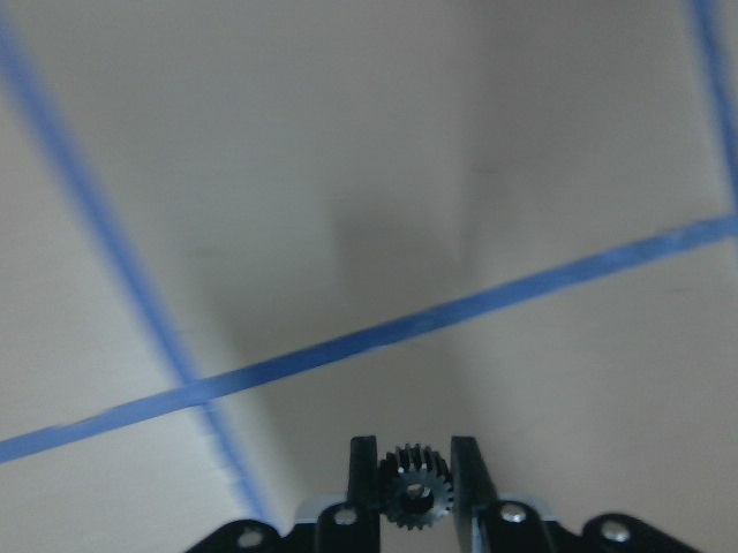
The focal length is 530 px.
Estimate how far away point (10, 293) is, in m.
0.218
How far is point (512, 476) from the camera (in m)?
0.249
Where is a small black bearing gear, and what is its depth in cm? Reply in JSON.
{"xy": [416, 486], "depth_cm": 15.3}
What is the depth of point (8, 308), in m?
0.220
